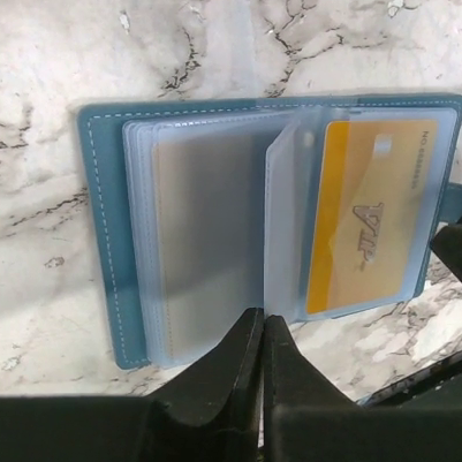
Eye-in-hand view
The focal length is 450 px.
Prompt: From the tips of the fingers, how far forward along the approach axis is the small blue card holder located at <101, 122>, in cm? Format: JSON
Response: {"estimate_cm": 4.1}

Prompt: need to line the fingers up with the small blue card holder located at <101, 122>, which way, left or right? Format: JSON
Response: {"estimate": "left"}

